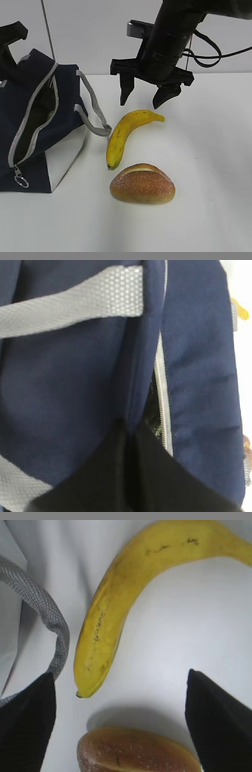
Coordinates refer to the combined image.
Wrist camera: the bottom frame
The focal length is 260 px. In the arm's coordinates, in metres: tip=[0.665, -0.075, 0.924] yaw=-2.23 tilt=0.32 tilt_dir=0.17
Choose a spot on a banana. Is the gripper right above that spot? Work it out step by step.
Banana: at (126, 599)
Where the gripper would land: (149, 635)
Error right in the image ~ -0.015 m
Error up in the image ~ 0.036 m
Image right, in the arm's axes = (cos(yaw), sin(yaw)) = (cos(-2.23), sin(-2.23)) = (-0.612, -0.790)
Image up, in the arm's axes = (-sin(yaw), cos(yaw)) = (0.790, -0.612)
Move = error right * image right + error up * image up = -0.015 * (-0.612, -0.790) + 0.036 * (0.790, -0.612) = (0.038, -0.010) m
Goal = tip + move = (0.665, -0.075) + (0.038, -0.010) = (0.703, -0.085) m
Distance to move = sqrt(0.038**2 + (-0.010)**2) = 0.039 m
Lined up (within 0.02 m)? 0.039 >= 0.02, so no
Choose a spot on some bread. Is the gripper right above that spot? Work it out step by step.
Bread: at (137, 751)
Where the gripper would land: (149, 635)
Error right in the image ~ -0.004 m
Error up in the image ~ -0.094 m
Image right, in the arm's axes = (cos(yaw), sin(yaw)) = (cos(-2.23), sin(-2.23)) = (-0.612, -0.790)
Image up, in the arm's axes = (-sin(yaw), cos(yaw)) = (0.790, -0.612)
Move = error right * image right + error up * image up = -0.004 * (-0.612, -0.790) + (-0.094) * (0.790, -0.612) = (-0.072, 0.061) m
Goal = tip + move = (0.665, -0.075) + (-0.072, 0.061) = (0.593, -0.014) m
Distance to move = sqrt((-0.072)**2 + 0.061**2) = 0.094 m
Lined up (within 0.02 m)? 0.094 >= 0.02, so no
